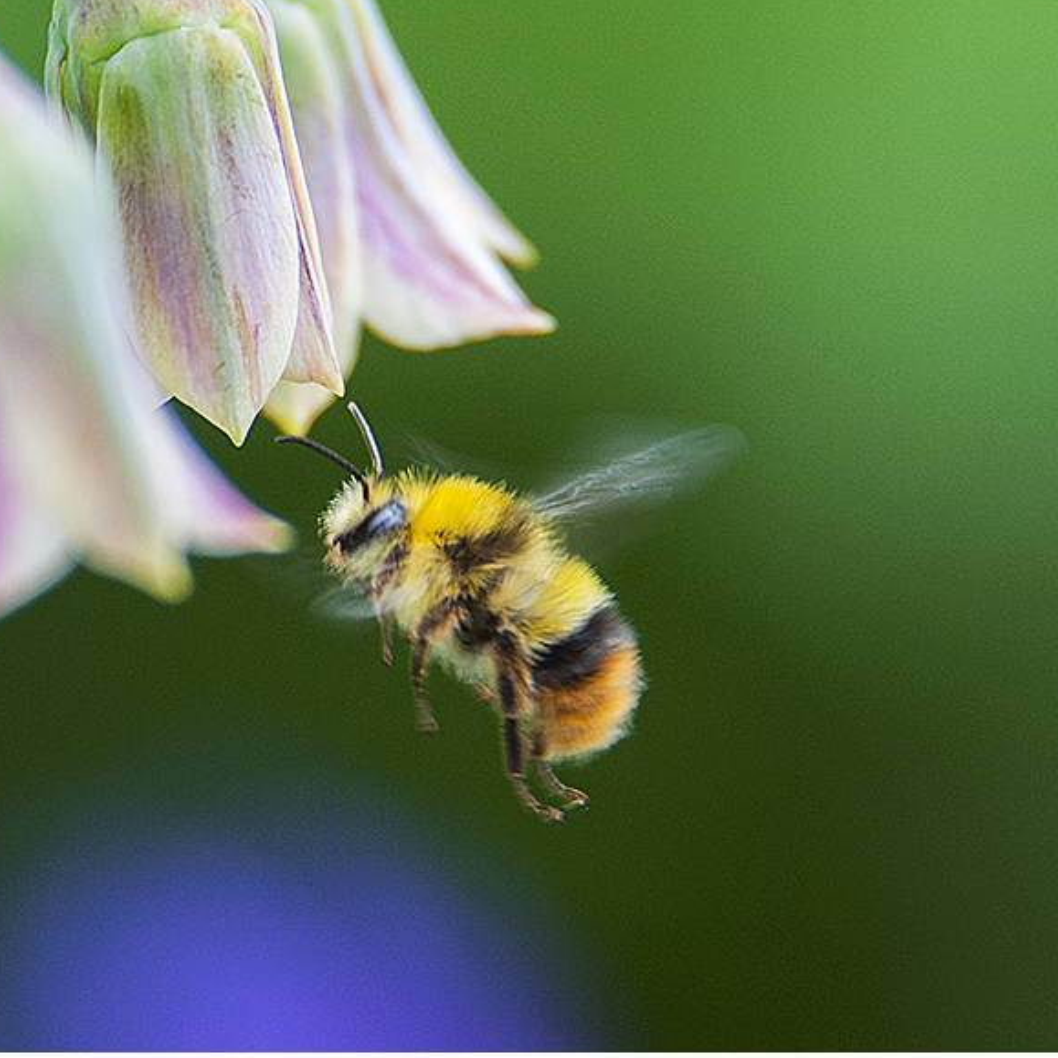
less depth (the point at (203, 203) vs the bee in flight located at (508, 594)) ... The point at (203, 203)
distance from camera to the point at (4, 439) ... 0.060 m
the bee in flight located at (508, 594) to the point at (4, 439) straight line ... 0.028 m
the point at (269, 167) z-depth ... 0.064 m
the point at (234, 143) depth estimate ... 0.064 m
